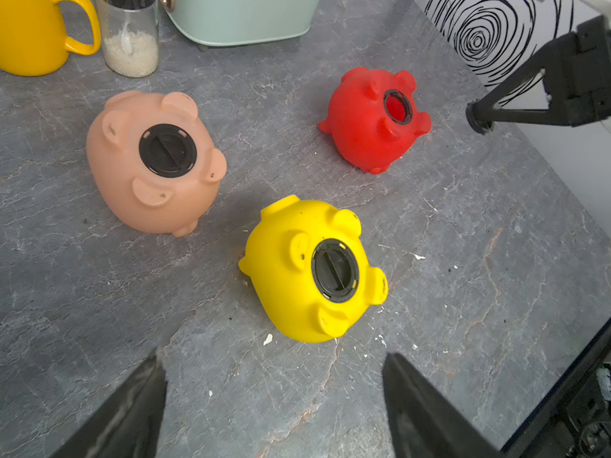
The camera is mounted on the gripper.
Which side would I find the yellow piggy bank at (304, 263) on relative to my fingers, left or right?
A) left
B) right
B
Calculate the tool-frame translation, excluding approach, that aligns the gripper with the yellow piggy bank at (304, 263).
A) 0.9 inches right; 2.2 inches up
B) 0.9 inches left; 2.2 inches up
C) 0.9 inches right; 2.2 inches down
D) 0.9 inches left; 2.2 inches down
C
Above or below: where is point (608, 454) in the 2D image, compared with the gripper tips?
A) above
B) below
B
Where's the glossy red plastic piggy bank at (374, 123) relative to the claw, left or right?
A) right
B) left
A
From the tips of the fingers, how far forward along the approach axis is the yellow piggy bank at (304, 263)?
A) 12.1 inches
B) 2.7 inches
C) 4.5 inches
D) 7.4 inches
C
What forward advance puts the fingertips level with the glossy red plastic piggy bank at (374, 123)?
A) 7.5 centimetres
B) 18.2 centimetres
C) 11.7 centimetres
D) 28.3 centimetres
D
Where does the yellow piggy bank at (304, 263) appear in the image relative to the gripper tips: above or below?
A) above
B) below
A
